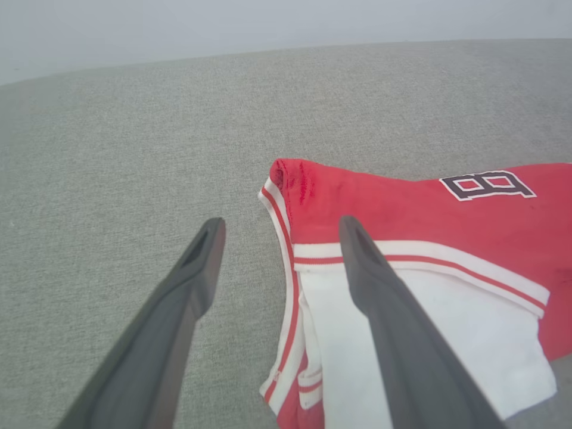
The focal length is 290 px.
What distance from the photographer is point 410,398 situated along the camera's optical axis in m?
0.057

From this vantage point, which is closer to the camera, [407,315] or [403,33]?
[407,315]

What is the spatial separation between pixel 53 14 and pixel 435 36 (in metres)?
0.739

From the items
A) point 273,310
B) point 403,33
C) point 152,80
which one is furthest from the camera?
point 403,33

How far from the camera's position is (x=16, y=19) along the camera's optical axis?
458mm

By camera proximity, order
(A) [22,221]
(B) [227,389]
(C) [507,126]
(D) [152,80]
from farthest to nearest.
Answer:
(D) [152,80] → (C) [507,126] → (A) [22,221] → (B) [227,389]

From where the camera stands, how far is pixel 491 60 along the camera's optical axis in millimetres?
376

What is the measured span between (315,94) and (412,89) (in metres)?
0.114

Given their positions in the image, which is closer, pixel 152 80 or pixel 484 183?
pixel 484 183

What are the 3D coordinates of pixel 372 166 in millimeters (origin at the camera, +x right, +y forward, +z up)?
(77, 254, 43)

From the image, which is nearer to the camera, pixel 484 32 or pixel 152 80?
pixel 152 80

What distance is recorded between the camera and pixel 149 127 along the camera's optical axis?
28.9 cm

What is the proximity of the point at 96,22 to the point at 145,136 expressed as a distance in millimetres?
380

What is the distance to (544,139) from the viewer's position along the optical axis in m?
0.276

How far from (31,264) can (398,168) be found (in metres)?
0.296

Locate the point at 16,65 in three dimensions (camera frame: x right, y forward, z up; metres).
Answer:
(-0.496, 0.513, 0.274)

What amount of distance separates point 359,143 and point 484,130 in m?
0.133

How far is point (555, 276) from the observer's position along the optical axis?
0.622ft

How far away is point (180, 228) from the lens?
0.222 m

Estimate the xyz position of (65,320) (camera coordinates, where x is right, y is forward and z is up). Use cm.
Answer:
(-14.1, 18.7, -6.8)

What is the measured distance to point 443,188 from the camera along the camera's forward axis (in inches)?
9.13

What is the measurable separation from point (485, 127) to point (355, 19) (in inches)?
16.09

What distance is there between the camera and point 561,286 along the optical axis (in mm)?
190
